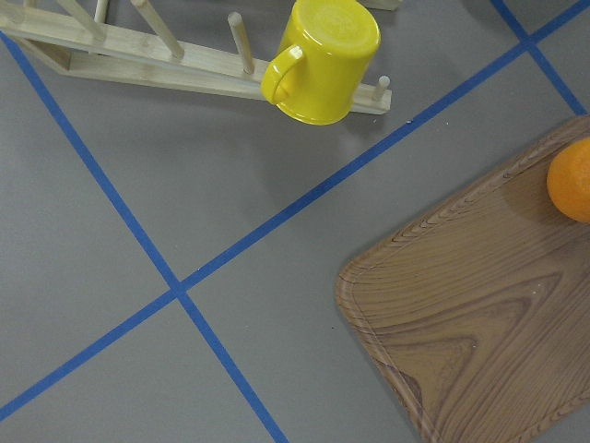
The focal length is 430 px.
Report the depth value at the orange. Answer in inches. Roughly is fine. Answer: 13 inches
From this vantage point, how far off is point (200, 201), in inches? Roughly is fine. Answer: 16 inches
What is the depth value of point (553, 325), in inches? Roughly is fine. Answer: 15 inches
